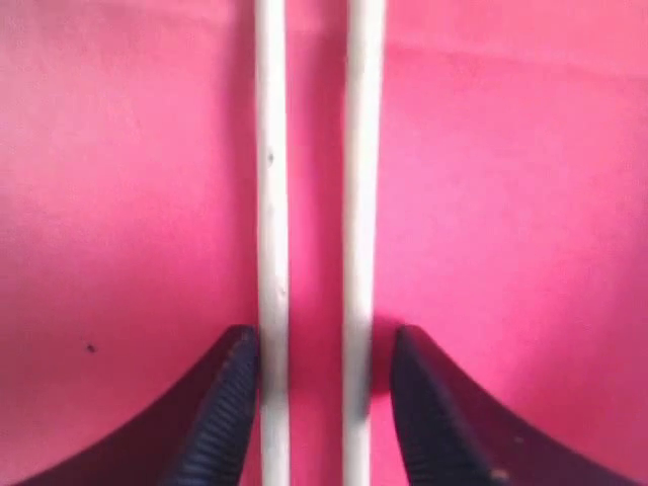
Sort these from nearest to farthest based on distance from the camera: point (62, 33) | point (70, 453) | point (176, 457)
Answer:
point (176, 457), point (62, 33), point (70, 453)

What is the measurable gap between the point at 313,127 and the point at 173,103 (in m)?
0.031

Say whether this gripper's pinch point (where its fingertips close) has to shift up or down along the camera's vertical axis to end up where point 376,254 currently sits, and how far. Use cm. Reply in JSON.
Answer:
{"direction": "up", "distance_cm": 2.6}

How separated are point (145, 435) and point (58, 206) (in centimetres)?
6.7

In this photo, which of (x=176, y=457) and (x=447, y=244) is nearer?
(x=176, y=457)

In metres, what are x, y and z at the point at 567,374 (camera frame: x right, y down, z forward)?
(0.060, 0.037, 0.124)

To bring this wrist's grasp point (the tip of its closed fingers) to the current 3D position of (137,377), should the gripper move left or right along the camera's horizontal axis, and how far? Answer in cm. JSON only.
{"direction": "left", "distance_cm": 4.8}

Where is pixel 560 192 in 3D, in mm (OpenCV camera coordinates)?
(54, -7, 114)

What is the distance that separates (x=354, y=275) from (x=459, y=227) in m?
0.027

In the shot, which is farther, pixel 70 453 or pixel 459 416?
pixel 70 453

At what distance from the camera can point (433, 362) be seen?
0.316 feet

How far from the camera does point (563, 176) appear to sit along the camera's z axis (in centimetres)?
11.3

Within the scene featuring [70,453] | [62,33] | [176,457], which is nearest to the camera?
[176,457]

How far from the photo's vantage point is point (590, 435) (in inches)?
5.01

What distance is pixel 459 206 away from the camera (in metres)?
0.115

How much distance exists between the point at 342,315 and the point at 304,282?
12 mm

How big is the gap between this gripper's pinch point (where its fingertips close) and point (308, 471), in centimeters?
3.3

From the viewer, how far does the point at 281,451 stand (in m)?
0.123

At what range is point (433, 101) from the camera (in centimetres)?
10.9

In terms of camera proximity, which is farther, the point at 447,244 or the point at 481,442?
the point at 447,244

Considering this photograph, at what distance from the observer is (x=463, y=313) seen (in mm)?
121

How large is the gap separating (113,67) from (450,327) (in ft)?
0.319

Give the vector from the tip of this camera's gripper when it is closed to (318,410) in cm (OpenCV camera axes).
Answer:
(-0.2, 1.4, 0.7)

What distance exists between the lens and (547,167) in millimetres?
112

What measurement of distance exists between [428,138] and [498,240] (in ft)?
0.096

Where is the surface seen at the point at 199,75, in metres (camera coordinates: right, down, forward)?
(-0.026, -0.032, 0.109)

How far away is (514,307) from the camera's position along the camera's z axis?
0.395ft
